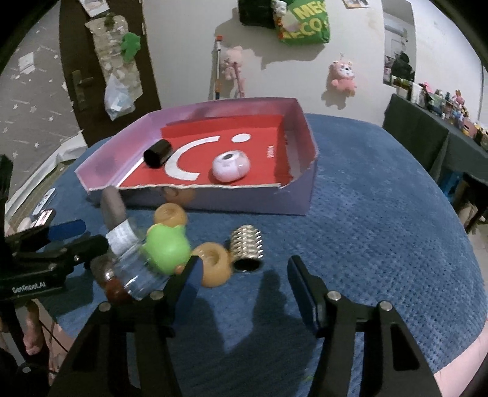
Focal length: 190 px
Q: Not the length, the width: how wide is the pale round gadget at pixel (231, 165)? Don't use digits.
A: five centimetres
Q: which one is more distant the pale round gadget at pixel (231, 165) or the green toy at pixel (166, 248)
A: the pale round gadget
